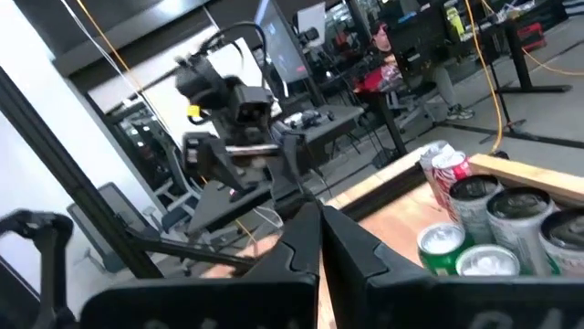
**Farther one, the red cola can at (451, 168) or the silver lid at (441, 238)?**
the red cola can

